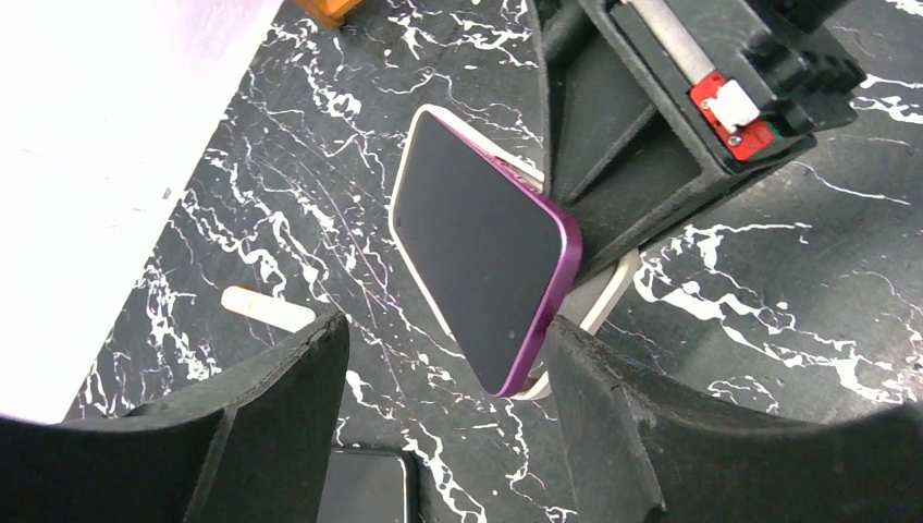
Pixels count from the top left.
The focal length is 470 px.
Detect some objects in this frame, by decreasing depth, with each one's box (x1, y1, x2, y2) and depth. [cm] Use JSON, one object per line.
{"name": "beige stick", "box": [221, 287, 317, 332], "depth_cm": 41.7}
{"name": "black smartphone", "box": [317, 449, 418, 523], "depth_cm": 33.7}

